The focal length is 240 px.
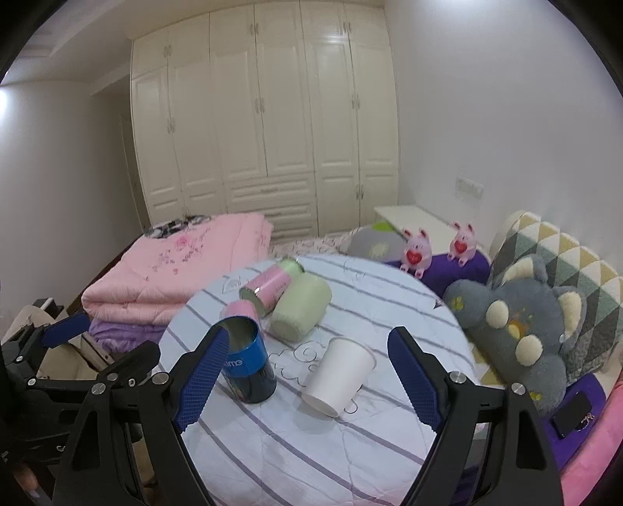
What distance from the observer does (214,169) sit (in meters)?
1.820

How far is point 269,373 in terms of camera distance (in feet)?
0.907

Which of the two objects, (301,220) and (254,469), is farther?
(301,220)

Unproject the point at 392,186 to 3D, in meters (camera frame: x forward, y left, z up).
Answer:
(2.069, -0.803, 0.757)

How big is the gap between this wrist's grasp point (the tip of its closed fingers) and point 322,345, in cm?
25.9

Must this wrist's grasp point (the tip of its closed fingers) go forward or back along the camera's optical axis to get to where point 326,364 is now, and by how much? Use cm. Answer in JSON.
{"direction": "forward", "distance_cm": 14.3}

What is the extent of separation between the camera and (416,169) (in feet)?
5.539

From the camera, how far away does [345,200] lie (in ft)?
6.859

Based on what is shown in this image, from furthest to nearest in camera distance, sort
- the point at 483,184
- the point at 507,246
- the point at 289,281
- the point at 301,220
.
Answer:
the point at 301,220 → the point at 483,184 → the point at 507,246 → the point at 289,281

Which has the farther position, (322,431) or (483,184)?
(483,184)

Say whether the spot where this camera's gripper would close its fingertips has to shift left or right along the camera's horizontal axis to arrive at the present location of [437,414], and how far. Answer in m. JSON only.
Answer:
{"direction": "right", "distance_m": 0.042}

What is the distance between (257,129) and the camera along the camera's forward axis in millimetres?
1709

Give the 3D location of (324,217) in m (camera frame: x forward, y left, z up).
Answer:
(2.144, -0.157, 0.444)

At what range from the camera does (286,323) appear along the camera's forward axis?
1.178 feet

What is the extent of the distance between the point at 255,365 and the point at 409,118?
207.0cm

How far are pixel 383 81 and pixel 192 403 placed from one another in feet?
7.760

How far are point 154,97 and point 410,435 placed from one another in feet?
8.282

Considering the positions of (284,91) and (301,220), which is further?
(301,220)

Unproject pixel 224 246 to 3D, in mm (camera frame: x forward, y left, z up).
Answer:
(1160, 417, 102)

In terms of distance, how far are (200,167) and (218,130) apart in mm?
353

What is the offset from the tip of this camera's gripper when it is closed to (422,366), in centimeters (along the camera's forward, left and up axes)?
(-5.1, -4.3, -0.1)

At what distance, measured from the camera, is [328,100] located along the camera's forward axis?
1.647 meters

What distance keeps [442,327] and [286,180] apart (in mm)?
1842

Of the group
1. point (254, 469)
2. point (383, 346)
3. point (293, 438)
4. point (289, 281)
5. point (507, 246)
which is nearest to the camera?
point (254, 469)

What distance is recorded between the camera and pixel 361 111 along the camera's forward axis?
171.0cm

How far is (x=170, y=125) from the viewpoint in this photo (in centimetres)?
155.6

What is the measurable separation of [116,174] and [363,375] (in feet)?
12.415
